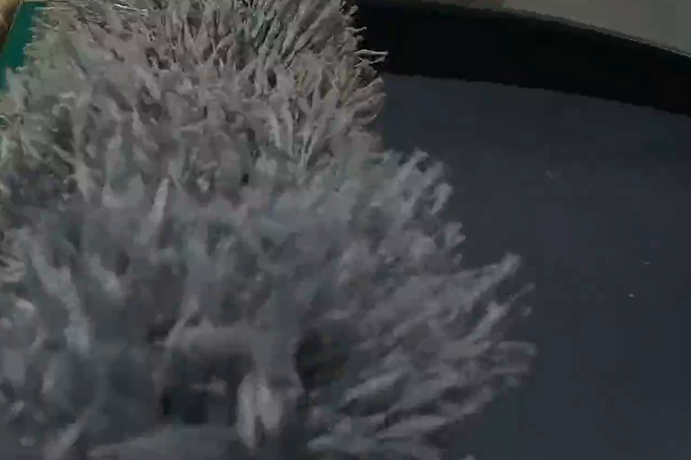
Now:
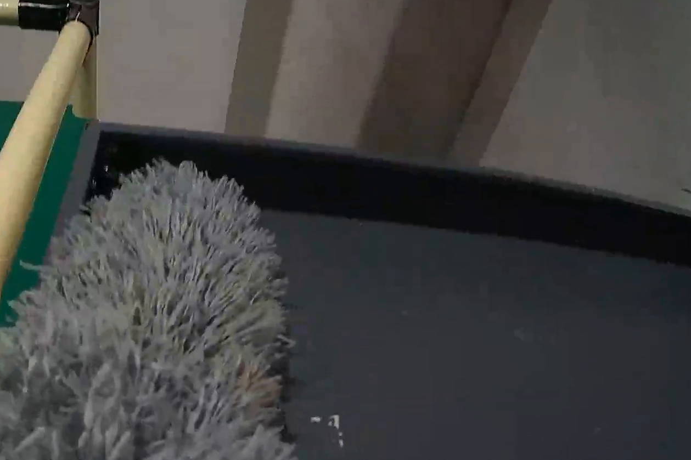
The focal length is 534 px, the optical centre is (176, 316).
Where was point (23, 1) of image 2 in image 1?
out of view
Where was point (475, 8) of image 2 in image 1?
out of view
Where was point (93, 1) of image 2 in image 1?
out of view
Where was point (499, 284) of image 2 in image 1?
[526, 129]
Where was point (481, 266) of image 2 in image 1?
[505, 112]
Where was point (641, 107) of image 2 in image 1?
out of view
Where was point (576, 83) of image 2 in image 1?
out of view
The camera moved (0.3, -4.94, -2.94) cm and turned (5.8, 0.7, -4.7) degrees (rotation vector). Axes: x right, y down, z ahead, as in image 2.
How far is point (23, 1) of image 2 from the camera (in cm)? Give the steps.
In image 1: out of view, so can't triangulate
Depth by eye: about 50.6 cm
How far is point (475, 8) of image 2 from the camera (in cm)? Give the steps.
In image 1: out of view, so can't triangulate
Depth by eye: about 145.4 cm
